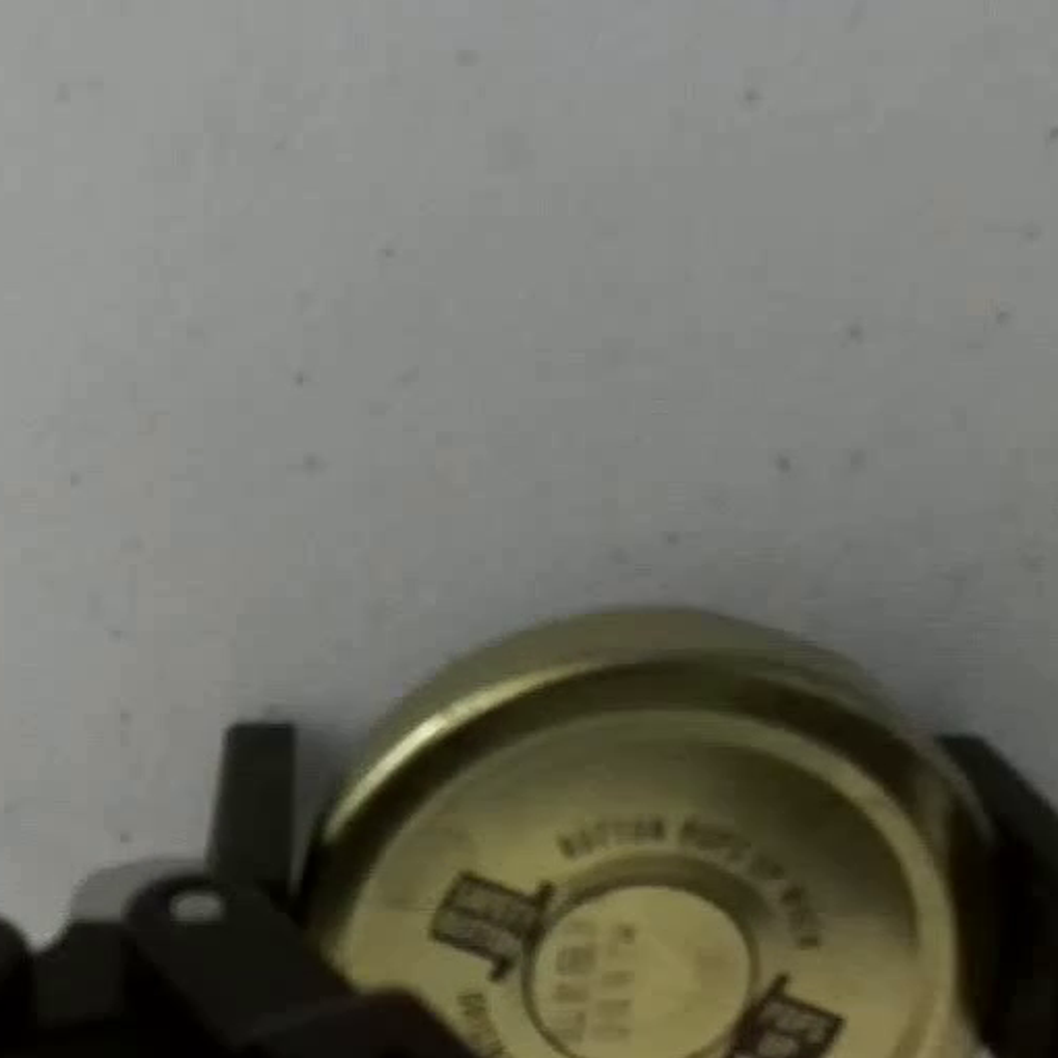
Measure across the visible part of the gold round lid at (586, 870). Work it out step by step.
Physical span: about 5.6 cm
Edge pixels: (332, 859), (960, 887)
Span in the image = sqrt((960 - 332)^2 + (887 - 859)^2) = 629 px
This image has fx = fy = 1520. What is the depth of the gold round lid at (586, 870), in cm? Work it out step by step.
Distance from the camera = focal length * physical span / span in the image = 1520 * 5.6 / 629 = 13.5 cm
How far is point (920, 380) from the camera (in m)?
0.156
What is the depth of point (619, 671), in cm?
13.1
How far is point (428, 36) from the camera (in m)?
0.147
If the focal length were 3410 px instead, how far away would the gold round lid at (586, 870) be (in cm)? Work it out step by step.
Distance from the camera = focal length * physical span / span in the image = 3410 * 5.6 / 629 = 30.4 cm
